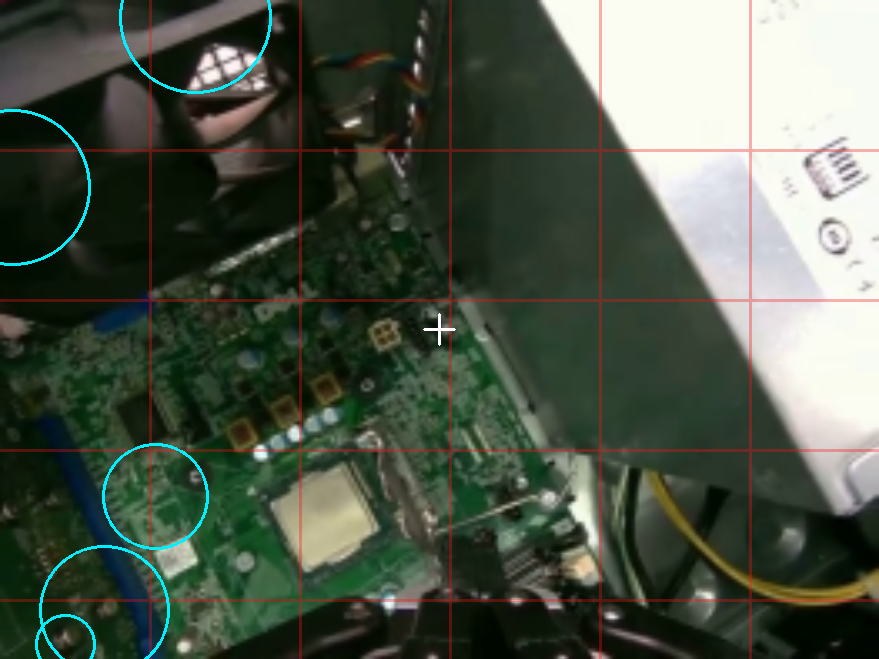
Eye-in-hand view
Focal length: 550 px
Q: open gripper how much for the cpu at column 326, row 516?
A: 3.4 centimetres.
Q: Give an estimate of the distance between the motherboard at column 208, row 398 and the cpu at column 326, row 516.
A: 6.7 centimetres.
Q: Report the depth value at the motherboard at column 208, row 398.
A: 21.7 centimetres.
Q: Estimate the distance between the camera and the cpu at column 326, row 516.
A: 21.1 centimetres.
